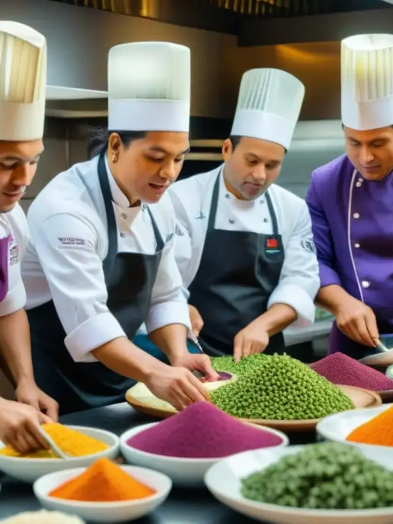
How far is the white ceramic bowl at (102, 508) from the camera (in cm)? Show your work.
Opposite edges: (33, 493), (172, 485)
Physical size ≈ 19.9 cm
Size in the image = √((172 - 33)² + (493 - 485)²) = 139 px
Focal length ≈ 870 px
Depth = focal length · physical size / size in the image = 870 · 19.9 / 139 = 124.6 cm
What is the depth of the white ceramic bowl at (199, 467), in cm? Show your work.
Opposite edges: (119, 444), (287, 444)
Physical size ≈ 27.4 cm
Size in the image = 287 - 119 = 168 px
Depth = focal length · physical size / size in the image = 870 · 27.4 / 168 = 141.9 cm
